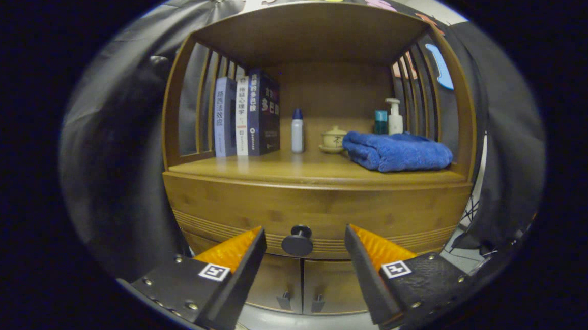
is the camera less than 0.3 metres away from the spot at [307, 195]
yes
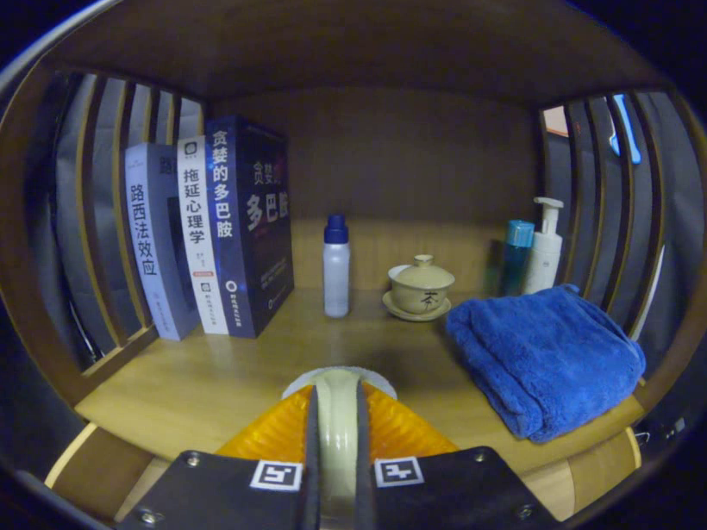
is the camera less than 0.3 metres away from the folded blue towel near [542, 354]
yes
